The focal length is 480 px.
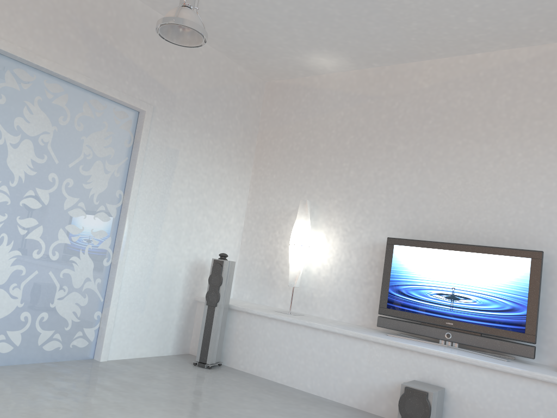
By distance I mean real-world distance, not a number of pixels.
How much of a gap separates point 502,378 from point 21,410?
133 inches

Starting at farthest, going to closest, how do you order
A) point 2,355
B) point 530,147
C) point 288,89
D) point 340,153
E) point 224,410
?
point 288,89
point 340,153
point 530,147
point 2,355
point 224,410

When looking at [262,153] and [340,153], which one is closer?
[340,153]

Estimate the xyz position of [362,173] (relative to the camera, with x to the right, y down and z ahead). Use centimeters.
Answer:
(93, -39, 532)

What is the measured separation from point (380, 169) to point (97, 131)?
9.51ft

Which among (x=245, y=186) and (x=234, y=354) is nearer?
(x=234, y=354)

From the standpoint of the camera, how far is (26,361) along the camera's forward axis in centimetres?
411

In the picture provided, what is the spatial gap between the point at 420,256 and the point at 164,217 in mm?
2635

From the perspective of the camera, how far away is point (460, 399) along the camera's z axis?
3.78 meters

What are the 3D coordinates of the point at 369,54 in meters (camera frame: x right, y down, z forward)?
(0.98, -1.65, 5.17)

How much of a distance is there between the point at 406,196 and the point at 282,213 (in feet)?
5.11

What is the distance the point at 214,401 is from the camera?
3.85 m

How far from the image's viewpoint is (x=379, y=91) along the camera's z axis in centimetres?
538

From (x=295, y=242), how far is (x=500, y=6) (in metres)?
2.87

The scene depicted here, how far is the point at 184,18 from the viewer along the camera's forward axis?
3.40 m

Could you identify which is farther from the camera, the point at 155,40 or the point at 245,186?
the point at 245,186

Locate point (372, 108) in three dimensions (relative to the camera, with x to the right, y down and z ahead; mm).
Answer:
(1054, -1127, 5385)

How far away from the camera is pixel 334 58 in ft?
17.7

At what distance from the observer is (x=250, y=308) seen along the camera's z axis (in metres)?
5.08

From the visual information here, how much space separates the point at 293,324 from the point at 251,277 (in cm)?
130

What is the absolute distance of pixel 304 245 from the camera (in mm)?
5189

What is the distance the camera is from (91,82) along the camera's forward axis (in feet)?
14.3

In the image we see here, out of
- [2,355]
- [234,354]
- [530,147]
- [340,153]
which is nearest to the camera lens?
[2,355]
